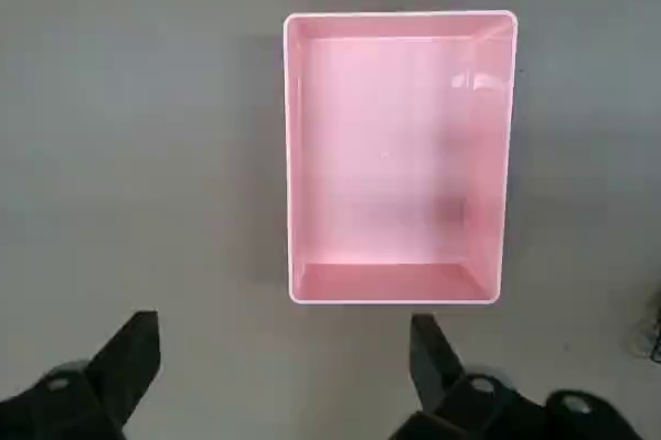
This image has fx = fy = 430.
lateral and vertical fingertip move to the pink box located at 397,160 (meters; count right and up as positive) = [+0.117, +0.026]
fingertips to the pink box located at 397,160 along approach axis (meters) = 0.416
